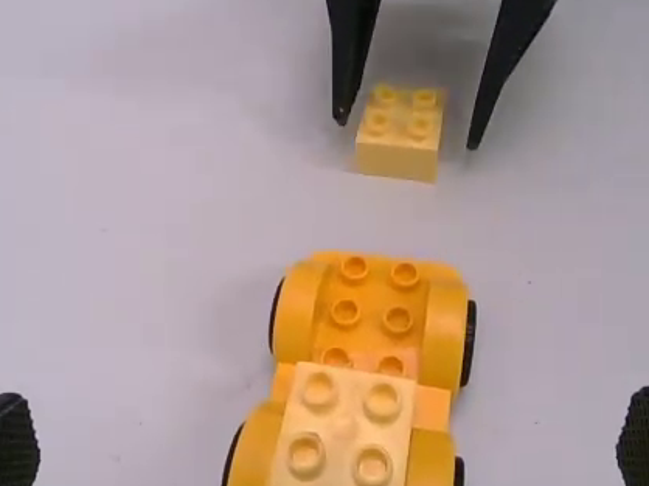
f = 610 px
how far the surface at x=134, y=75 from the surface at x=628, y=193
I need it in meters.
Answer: Roughly 0.230m
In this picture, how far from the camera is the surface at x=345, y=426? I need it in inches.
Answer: Roughly 5.9in
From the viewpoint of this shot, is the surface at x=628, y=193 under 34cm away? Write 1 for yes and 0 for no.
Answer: 1
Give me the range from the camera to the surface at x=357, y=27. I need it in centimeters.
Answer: Roughly 22.4cm
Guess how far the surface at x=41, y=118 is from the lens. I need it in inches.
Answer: Roughly 11.2in
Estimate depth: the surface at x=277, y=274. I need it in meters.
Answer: Roughly 0.223m
